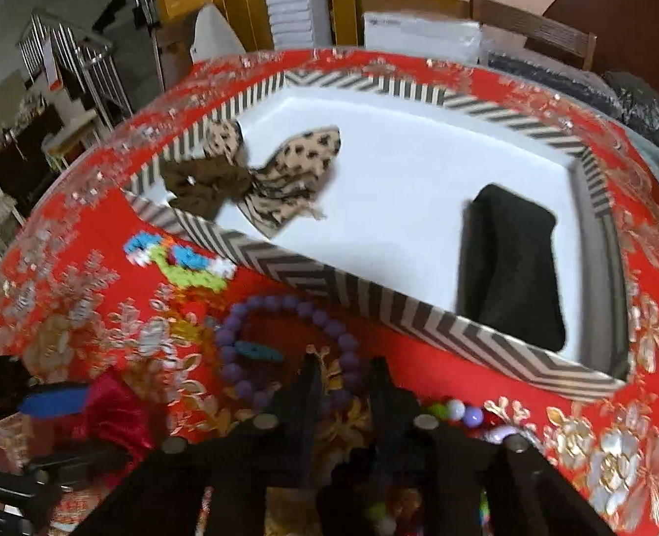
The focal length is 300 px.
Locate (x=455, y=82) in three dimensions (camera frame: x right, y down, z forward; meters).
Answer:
(0.179, -0.273, 0.349)

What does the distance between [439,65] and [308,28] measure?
797 mm

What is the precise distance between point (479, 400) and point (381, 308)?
65 millimetres

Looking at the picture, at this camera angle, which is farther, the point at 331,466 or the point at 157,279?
the point at 157,279

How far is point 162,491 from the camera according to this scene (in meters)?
0.047

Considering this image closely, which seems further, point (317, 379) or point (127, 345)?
point (127, 345)

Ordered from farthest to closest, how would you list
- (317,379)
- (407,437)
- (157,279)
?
(157,279)
(317,379)
(407,437)

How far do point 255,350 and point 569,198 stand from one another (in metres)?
0.258

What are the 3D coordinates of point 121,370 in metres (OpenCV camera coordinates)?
(-0.125, 0.059, 0.141)

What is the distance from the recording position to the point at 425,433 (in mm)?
71

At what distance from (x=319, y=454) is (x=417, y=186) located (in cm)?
17.7

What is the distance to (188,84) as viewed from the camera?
470mm

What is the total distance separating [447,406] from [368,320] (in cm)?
5.7

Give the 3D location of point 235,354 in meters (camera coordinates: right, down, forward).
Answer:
(-0.043, 0.039, 0.129)

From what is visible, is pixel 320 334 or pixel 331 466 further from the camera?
pixel 320 334

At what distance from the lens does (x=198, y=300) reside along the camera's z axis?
0.163m

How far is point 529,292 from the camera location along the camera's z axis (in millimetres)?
108

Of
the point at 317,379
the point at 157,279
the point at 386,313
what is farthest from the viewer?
the point at 157,279

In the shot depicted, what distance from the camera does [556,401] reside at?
0.355 feet

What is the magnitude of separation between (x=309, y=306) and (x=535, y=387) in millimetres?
123

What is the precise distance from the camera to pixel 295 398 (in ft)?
0.290

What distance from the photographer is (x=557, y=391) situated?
10.4 centimetres

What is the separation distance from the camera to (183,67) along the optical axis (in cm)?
96.1
